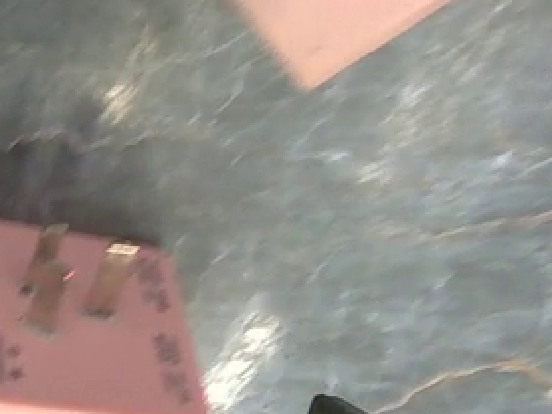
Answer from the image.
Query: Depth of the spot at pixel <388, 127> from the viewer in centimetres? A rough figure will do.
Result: 22 centimeters
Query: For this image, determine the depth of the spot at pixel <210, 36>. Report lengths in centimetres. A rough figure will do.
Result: 19 centimeters
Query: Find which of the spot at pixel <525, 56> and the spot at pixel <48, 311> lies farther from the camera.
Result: the spot at pixel <525, 56>
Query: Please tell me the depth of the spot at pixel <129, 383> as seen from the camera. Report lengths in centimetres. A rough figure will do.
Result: 18 centimeters
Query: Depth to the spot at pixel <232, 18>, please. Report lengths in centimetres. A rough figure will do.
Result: 19 centimeters
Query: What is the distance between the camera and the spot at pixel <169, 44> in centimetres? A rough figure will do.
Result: 19 centimeters
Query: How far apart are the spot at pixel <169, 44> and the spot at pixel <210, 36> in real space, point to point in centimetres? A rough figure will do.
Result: 1 centimeter
